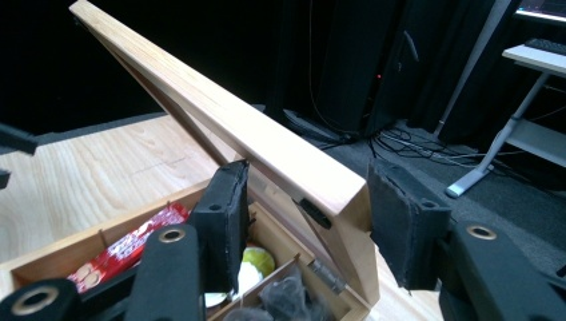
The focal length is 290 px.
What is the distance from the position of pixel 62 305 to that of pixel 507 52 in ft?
4.917

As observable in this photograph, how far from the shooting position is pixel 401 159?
1.788 metres

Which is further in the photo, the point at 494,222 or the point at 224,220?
the point at 494,222

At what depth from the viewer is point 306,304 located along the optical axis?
0.874ft

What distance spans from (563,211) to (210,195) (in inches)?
84.90

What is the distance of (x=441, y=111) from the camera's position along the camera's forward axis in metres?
1.987

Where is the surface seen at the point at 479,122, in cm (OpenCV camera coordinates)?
(127.3, -24.5, 185.9)

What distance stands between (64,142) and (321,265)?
19.24 inches

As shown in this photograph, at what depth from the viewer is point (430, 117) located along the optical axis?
2.051 meters

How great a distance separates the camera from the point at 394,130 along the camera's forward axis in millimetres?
2079

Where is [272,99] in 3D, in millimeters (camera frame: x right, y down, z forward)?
(-57, -361, 1731)

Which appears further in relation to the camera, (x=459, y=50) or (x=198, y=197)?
(x=459, y=50)

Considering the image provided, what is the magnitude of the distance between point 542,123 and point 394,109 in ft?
2.525

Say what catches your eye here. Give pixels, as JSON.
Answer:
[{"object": "lid", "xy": [220, 127]}]

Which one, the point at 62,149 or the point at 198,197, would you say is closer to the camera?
the point at 198,197

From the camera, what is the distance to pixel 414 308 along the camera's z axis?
1.096ft

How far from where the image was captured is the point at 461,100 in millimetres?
1825

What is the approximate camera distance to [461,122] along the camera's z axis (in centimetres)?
188.9
